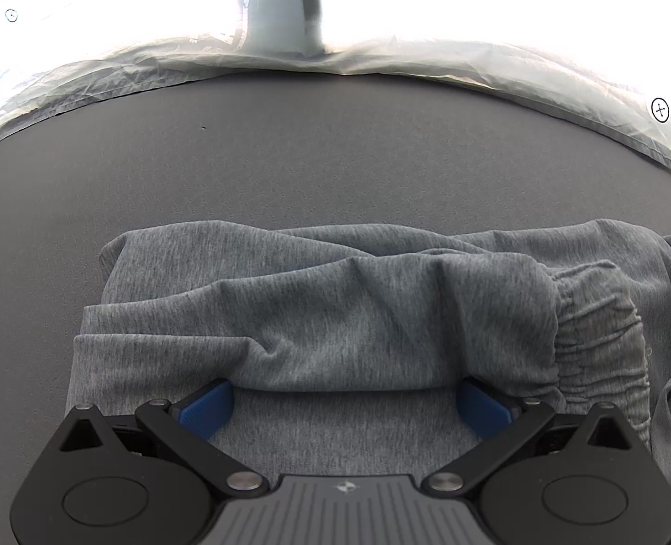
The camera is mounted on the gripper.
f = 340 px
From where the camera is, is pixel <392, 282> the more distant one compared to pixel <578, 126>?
no

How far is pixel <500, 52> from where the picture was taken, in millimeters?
230

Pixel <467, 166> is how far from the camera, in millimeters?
210

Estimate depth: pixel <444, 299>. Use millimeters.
121

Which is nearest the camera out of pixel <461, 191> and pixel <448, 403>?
pixel <448, 403>

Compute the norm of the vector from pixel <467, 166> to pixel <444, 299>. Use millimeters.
130

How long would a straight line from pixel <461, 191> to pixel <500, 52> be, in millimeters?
164

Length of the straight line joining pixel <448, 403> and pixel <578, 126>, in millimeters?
285

